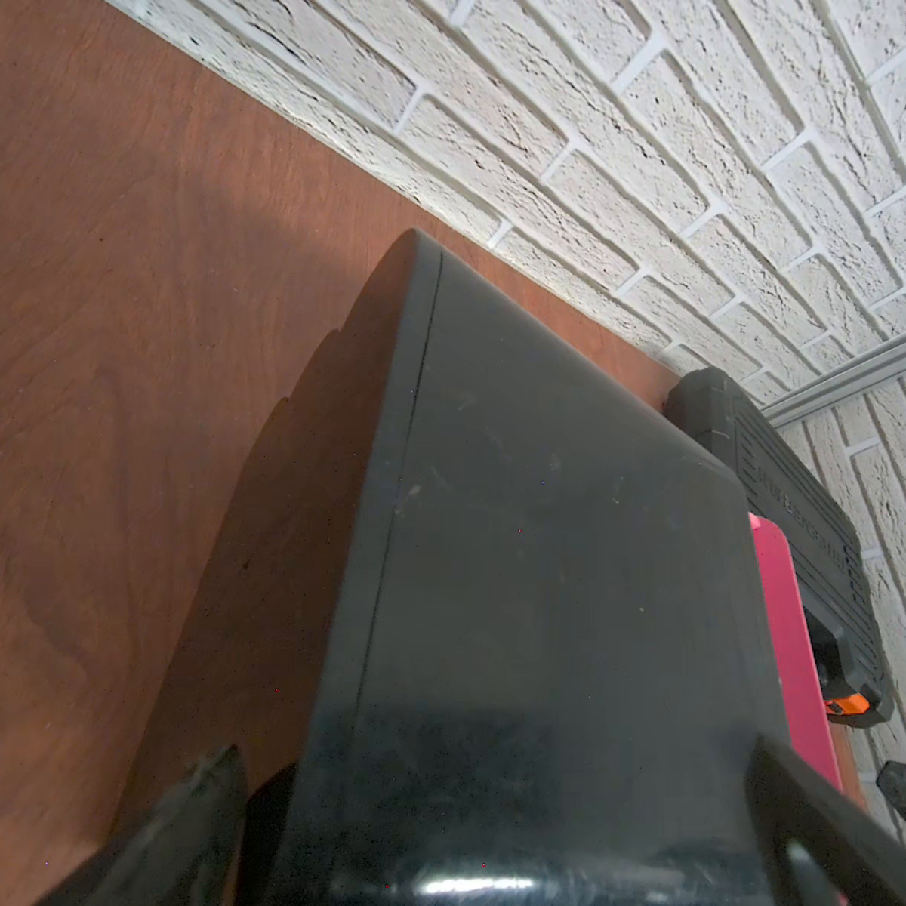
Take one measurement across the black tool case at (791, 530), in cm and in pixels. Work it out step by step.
Physical size ≈ 42.4 cm
Opposite edges: (703, 369), (891, 713)
Size in the image = √((891 − 703)² + (713 − 369)²) = 392 px
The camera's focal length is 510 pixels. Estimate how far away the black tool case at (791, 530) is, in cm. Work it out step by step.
Distance = focal length × physical size / size in the image = 510 × 42.4 / 392 = 55.2 cm
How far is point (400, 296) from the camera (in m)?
0.139
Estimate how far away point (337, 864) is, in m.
0.080
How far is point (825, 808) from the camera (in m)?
0.073
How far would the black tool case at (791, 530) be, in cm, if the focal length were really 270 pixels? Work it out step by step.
Distance = focal length × physical size / size in the image = 270 × 42.4 / 392 = 29.2 cm
